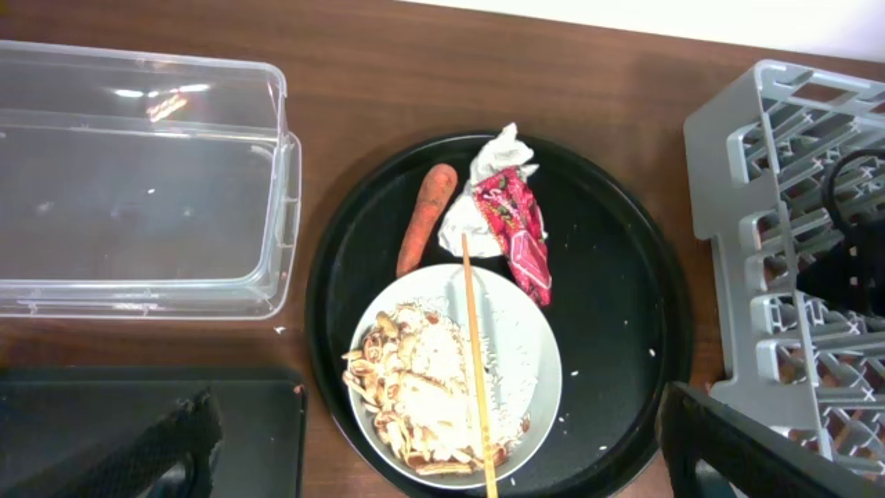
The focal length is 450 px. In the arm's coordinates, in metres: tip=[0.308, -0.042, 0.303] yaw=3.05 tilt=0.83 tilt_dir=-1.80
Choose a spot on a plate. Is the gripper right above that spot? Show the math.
Plate: at (533, 374)
Going straight down, the gripper lands at: (388, 417)
Offset right in the picture ≈ 0.130 m
Offset up in the picture ≈ 0.037 m
Picture right, in the arm's axes = (cos(yaw), sin(yaw)) = (cos(3.05), sin(3.05)) = (-0.996, 0.091)
Picture up, in the arm's axes = (-sin(yaw), cos(yaw)) = (-0.091, -0.996)
Move = offset right * picture right + offset up * picture up = 0.130 * (-0.996, 0.091) + 0.037 * (-0.091, -0.996) = (-0.133, -0.025) m
New position = tip + move = (0.308, -0.042) + (-0.133, -0.025) = (0.175, -0.067) m
Distance to move = sqrt((-0.133)^2 + (-0.025)^2) = 0.135 m
Lined up (within 0.02 m)? 0.135 >= 0.02, so no
